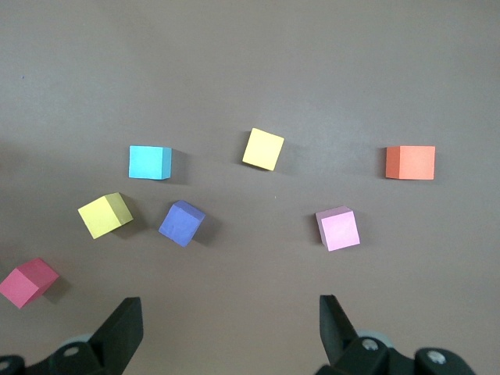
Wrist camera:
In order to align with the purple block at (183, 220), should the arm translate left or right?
Left.
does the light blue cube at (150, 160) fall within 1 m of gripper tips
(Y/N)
Y.
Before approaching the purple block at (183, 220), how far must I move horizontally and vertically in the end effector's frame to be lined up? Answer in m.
Left by 0.112 m; down by 0.045 m.
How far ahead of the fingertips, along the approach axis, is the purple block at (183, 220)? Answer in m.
0.392 m.
